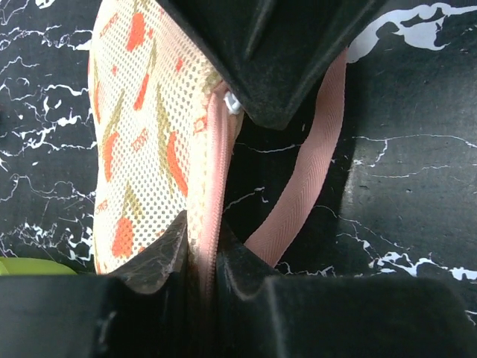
- Tell me which way, left or right, the TCP should go for the pink strap.
- It's right for the pink strap.
- What is the distance between the camera and the pink strap (m)?
- 0.186 m or so.
